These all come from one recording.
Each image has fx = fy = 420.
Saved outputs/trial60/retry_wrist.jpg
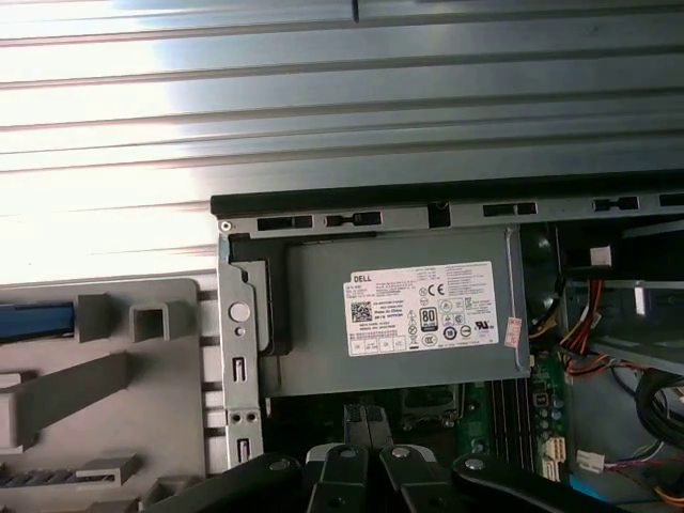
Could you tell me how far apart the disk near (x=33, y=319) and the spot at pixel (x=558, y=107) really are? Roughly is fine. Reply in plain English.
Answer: Just about 18 in.
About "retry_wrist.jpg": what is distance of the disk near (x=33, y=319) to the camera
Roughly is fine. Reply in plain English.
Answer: Somewhere near 11 in.
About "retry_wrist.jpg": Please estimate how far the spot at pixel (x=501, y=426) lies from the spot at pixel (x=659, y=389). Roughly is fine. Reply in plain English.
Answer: roughly 5 in
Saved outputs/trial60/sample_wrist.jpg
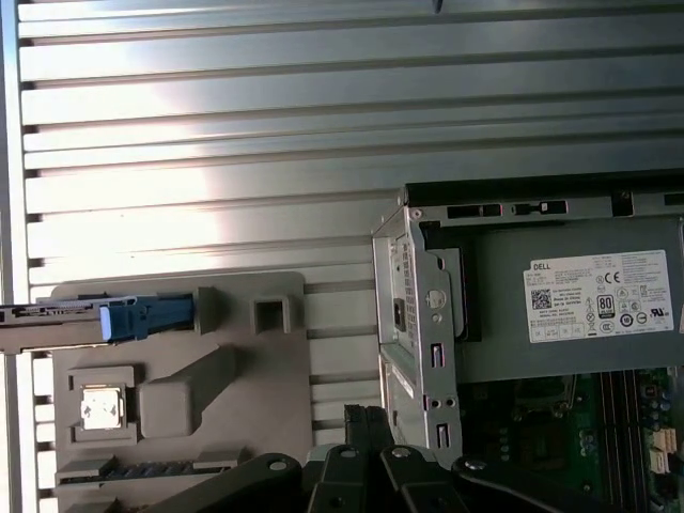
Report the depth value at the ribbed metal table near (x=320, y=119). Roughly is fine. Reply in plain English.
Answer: It's about 15 in away.
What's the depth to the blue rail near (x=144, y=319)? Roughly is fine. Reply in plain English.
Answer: Estimated at 10 in.
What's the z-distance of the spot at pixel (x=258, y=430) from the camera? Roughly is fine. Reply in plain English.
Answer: It's 14 in away.
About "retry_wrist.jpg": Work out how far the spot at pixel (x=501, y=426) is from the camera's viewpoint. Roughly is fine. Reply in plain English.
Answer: Roughly 14 in.
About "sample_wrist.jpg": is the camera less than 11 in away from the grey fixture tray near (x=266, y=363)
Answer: no
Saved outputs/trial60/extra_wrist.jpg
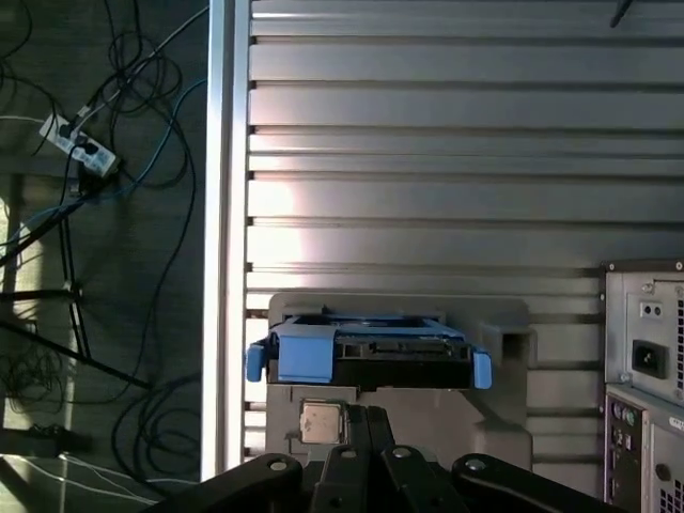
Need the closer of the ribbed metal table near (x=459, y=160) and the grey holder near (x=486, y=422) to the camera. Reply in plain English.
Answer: That's the grey holder.
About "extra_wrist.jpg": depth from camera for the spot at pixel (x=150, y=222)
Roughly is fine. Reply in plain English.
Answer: The camera is 48 in from the spot at pixel (x=150, y=222).
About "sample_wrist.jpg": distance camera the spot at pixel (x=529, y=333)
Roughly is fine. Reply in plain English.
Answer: Maybe 9 in.
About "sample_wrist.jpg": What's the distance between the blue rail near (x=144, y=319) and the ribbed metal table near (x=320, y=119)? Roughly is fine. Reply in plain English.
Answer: They're about 9 in apart.
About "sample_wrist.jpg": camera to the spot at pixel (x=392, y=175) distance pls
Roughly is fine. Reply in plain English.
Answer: 15 in, roughly.
